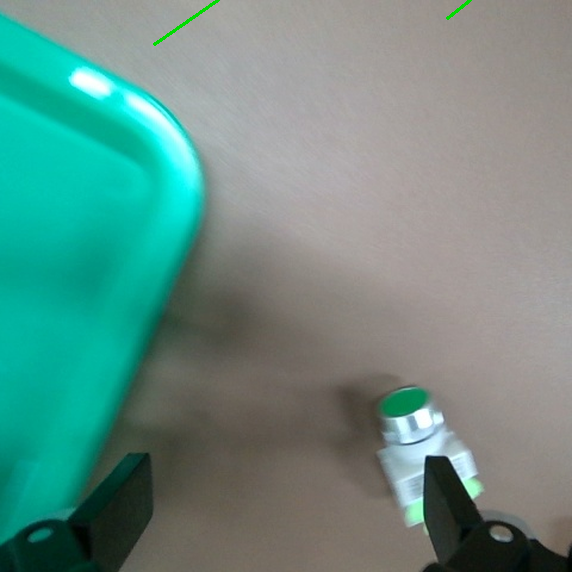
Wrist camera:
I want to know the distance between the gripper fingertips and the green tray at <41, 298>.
roughly 0.127 m
